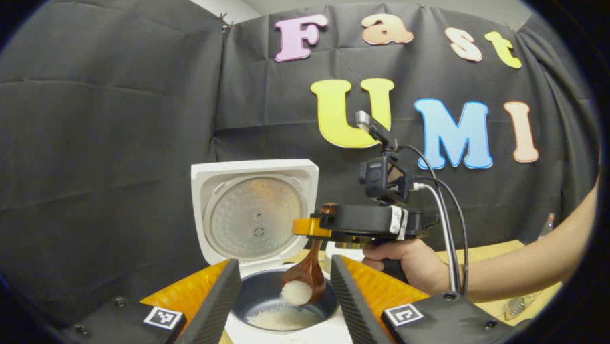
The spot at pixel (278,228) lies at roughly 0.456 meters from the camera.
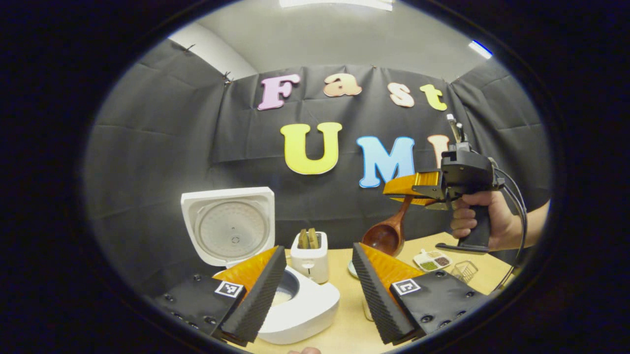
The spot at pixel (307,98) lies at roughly 0.881 meters from the camera.
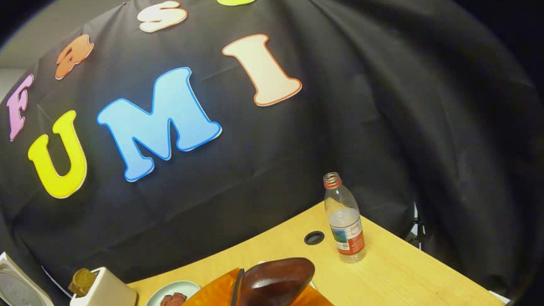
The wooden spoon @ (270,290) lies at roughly 0.063 meters from the camera.
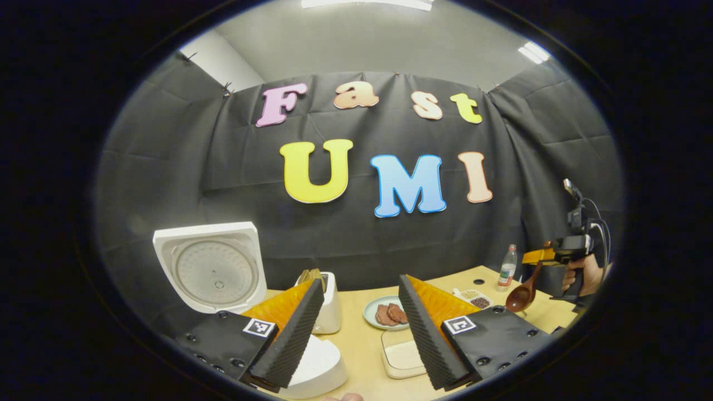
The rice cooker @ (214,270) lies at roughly 0.272 meters from the camera.
